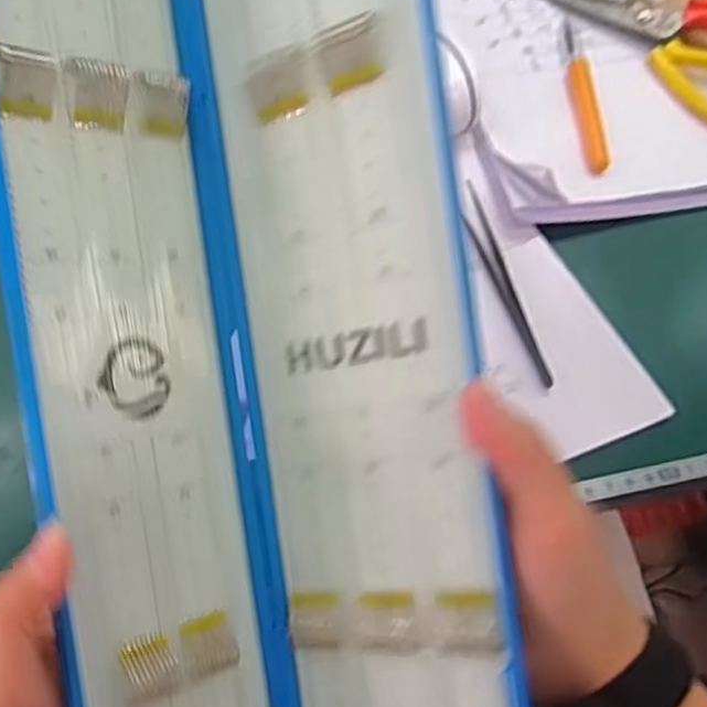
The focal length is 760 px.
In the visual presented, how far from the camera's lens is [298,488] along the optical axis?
29.0cm

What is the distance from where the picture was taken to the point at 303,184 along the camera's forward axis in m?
0.291

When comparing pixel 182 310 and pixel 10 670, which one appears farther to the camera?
pixel 182 310

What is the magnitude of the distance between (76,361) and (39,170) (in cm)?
6.4

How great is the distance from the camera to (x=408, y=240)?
277mm

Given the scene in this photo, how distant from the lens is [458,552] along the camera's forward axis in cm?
27.1

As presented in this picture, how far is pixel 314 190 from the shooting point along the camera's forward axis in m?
0.290

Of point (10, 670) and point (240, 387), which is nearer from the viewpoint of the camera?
point (10, 670)

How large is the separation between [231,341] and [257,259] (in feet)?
0.109

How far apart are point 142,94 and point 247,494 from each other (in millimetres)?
154

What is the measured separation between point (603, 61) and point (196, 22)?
32.7 cm

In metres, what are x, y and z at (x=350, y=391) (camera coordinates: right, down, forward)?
(-0.004, 0.015, 0.285)

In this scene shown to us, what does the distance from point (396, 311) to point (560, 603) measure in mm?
113

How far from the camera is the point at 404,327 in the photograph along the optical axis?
27.8cm

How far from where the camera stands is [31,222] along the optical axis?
9.32 inches

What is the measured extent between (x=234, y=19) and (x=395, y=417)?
0.160 metres

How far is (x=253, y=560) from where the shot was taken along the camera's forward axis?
0.287m

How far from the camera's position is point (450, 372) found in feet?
0.895

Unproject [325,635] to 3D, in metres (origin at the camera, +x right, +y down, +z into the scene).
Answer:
(-0.013, 0.108, 0.282)

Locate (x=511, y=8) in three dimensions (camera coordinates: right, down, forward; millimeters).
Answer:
(94, -223, 561)
